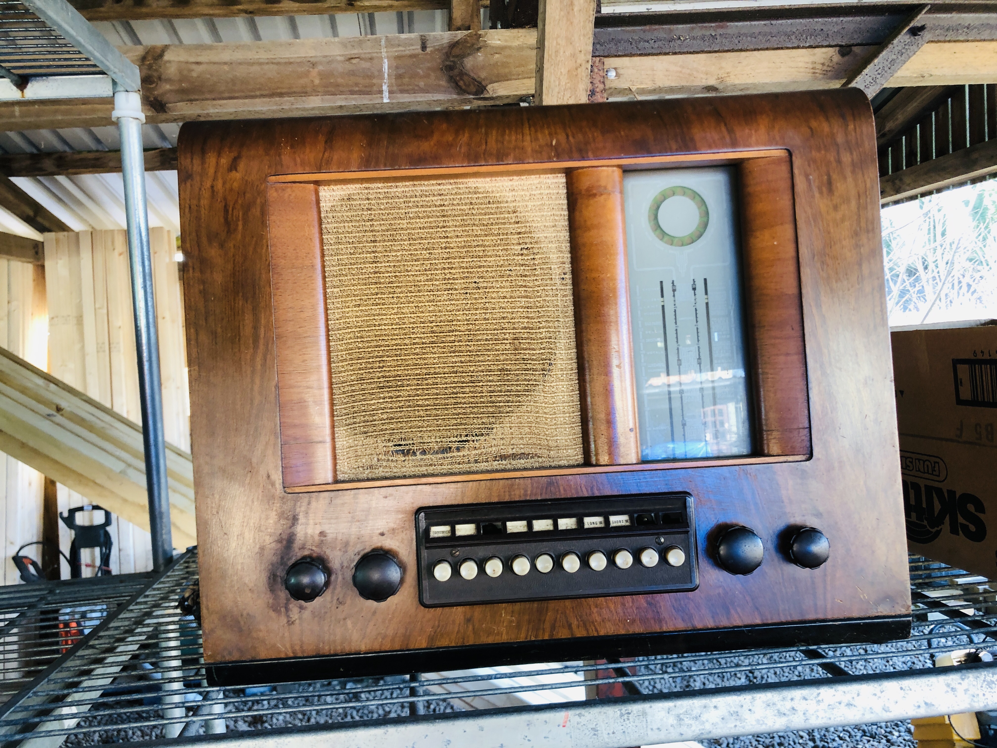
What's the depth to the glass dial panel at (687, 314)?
22.3 inches

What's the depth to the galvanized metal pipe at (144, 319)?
28.6 inches

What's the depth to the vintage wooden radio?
21.9 inches

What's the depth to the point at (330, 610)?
20.6 inches

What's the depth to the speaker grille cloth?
21.7 inches

